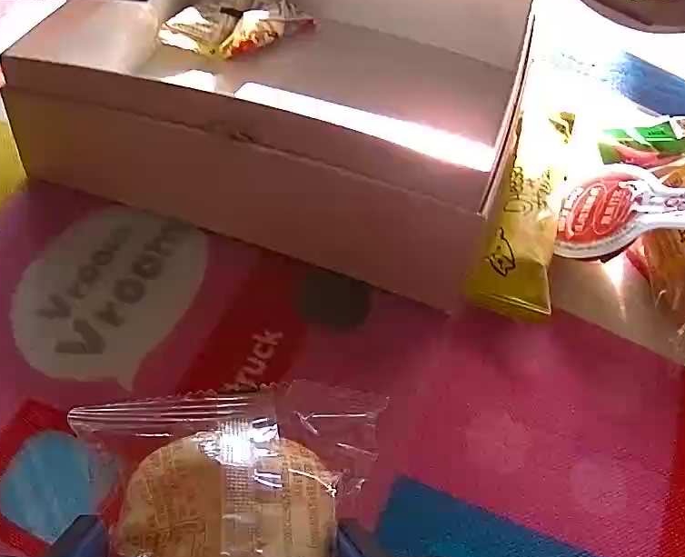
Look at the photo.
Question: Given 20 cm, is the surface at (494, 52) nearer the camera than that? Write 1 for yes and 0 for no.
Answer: 0

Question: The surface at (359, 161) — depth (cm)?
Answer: Somewhere near 22.6 cm.

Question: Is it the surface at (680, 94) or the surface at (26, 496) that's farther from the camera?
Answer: That would be the surface at (680, 94).

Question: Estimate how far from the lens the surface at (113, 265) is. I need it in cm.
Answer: 25.8 cm, roughly.

